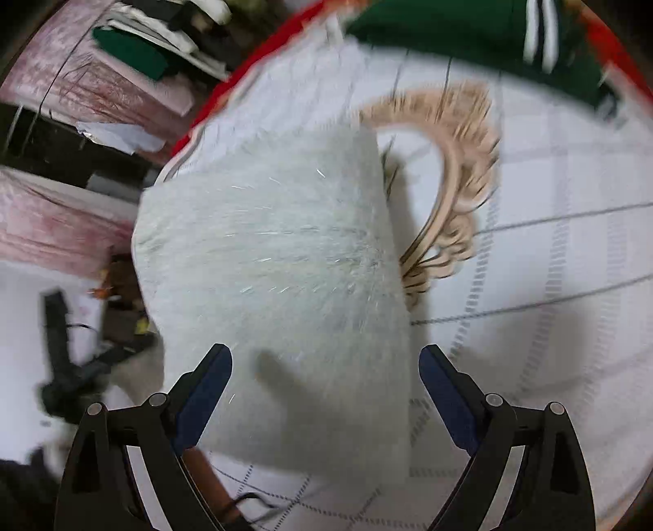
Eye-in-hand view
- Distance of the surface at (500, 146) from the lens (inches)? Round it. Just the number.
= 5
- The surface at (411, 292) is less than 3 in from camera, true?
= No.
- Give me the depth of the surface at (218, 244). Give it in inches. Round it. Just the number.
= 6
